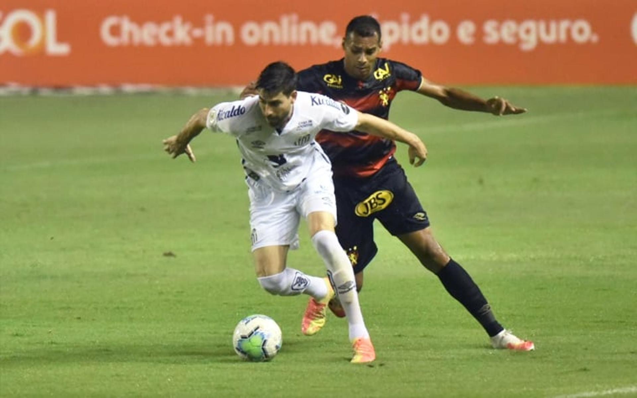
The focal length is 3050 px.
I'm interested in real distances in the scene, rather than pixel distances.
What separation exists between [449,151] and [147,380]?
26.1 metres

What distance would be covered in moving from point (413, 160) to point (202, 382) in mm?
2305

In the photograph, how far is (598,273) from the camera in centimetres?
2431

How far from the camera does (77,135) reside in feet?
153

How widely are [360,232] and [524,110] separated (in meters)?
1.38

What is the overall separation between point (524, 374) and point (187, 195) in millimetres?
18307

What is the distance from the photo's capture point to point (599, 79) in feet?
178

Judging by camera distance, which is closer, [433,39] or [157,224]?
[157,224]

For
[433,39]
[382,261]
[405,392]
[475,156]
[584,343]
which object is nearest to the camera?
[405,392]

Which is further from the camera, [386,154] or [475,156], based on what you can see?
[475,156]

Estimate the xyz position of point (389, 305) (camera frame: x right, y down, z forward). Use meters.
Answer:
(0.51, 0.77, 21.97)

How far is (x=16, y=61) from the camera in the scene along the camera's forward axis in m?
53.5

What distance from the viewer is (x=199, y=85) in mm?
55156

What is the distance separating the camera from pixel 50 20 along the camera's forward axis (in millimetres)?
53719

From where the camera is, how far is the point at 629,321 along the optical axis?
20.0 metres

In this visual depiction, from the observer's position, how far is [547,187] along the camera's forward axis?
35125 millimetres

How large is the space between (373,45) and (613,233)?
9.73 m

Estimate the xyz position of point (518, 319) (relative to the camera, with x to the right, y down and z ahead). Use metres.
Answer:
(1.35, 0.81, 20.52)

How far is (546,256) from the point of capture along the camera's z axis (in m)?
26.2

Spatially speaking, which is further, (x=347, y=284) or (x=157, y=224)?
(x=157, y=224)

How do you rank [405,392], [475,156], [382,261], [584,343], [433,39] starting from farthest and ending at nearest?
[433,39], [475,156], [382,261], [584,343], [405,392]

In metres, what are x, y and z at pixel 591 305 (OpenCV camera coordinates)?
(1.91, 0.75, 21.34)

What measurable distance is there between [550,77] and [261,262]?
3630 cm
